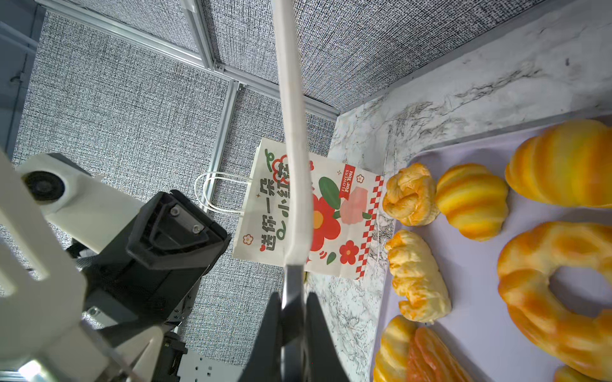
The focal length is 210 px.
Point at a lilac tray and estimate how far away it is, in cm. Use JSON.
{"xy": [498, 356], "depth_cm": 21.6}
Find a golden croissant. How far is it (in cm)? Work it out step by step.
Pixel: (409, 204)
Edges: (404, 168), (413, 225)
Apparent size = √((413 − 404)² + (225 − 168)²) = 58 px
Real size ≈ 8.2 cm
Distance = focal length × real size / apparent size = 210 × 8.2 / 58 = 29.7 cm
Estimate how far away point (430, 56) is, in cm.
41.6
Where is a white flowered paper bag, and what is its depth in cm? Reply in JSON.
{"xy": [347, 188], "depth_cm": 43.7}
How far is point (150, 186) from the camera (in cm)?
72.8
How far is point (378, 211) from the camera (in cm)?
45.1
